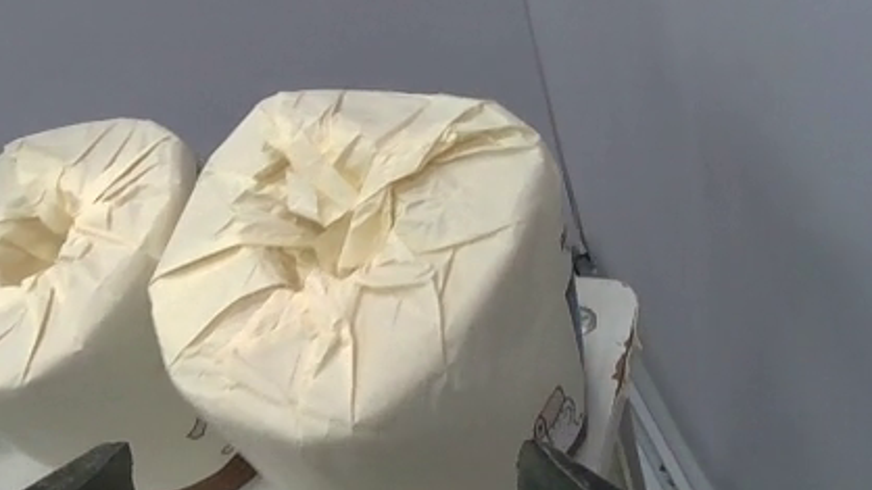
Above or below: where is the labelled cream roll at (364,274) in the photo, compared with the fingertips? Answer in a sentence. In the photo, the labelled cream roll at (364,274) is above the fingertips.
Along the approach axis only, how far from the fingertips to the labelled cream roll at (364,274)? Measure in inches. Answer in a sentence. The remaining forward travel before the fingers are even with the labelled cream roll at (364,274) is 2.6 in.
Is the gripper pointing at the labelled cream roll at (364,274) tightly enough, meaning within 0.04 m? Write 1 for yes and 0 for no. 1
